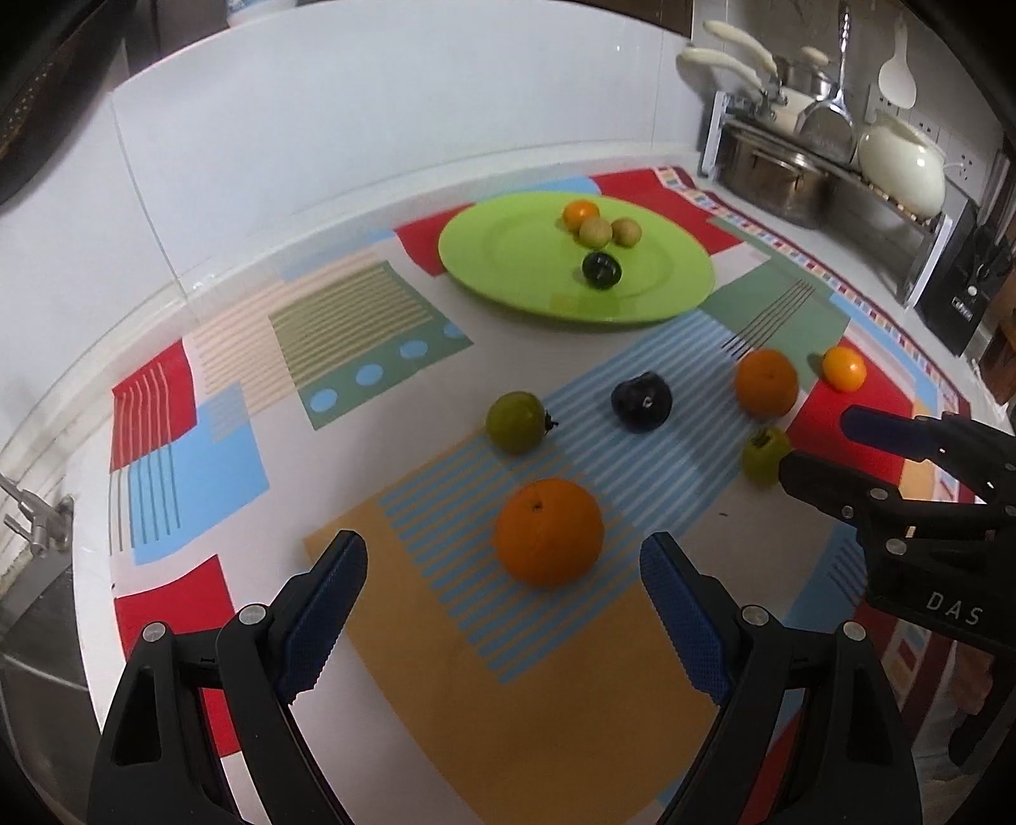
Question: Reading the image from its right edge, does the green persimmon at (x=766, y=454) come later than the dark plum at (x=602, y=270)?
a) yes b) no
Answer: b

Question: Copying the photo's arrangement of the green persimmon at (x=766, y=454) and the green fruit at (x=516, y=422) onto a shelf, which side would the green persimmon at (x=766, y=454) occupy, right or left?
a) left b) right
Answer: b

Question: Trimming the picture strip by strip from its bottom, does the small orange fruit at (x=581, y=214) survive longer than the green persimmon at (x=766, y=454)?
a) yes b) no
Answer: a

